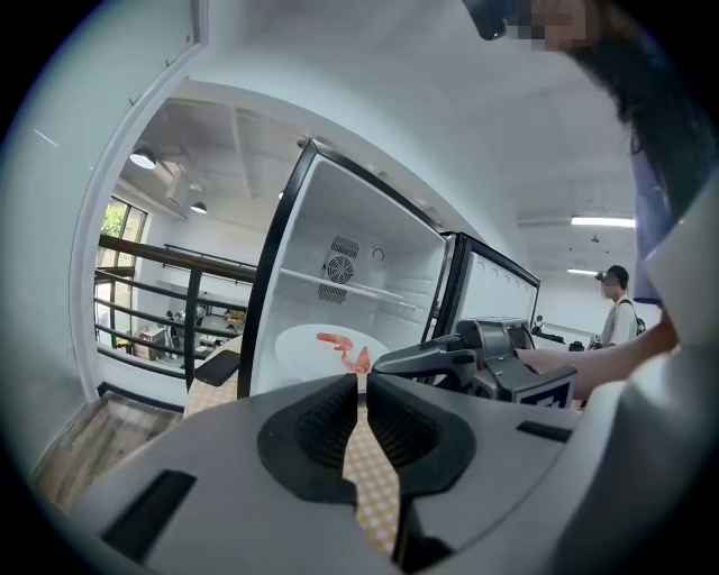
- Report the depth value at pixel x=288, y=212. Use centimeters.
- It's 22.4 centimeters away.
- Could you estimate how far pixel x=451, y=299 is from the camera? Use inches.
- Close to 15.5 inches.
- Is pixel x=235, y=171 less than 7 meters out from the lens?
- yes
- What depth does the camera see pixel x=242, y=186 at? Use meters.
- 3.901 meters.
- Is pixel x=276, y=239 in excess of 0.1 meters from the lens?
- yes
